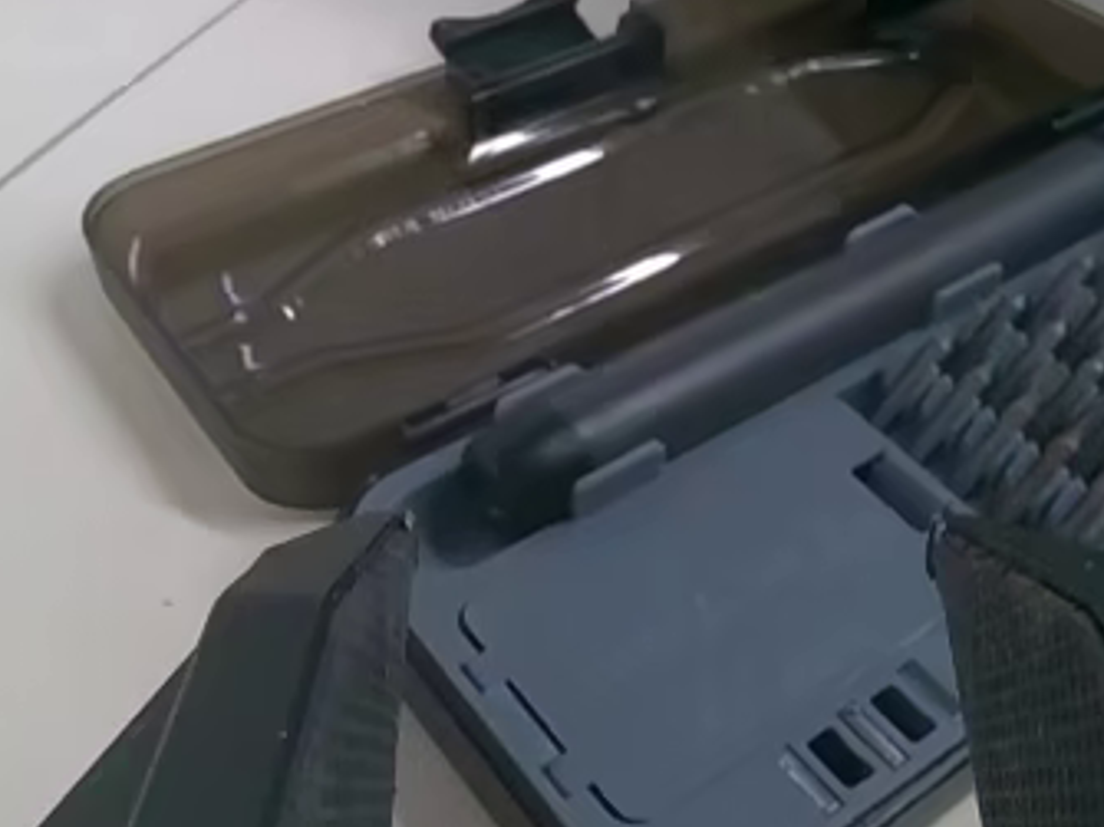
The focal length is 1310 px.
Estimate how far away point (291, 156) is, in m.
0.255
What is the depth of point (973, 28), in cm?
29.4
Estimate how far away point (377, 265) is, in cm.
23.7
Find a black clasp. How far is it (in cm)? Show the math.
Pixel: (525, 64)
Endpoints: (454, 82), (651, 16)
Span in pixels = sqrt((651 - 454)**2 + (82 - 16)**2) = 208 px
Physical span ~ 4.6 cm
Distance from the camera = focal length * physical span / span in pixels = 1310 * 4.6 / 208 = 29.0 cm
